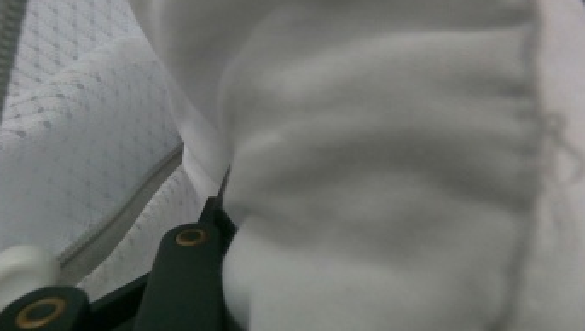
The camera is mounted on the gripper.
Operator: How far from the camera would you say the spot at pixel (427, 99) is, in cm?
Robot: 5.7 centimeters.
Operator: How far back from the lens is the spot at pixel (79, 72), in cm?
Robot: 12.1 centimeters.
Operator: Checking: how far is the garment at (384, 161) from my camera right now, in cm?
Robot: 6.1 centimeters.
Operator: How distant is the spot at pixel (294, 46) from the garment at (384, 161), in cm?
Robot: 2.6 centimeters.
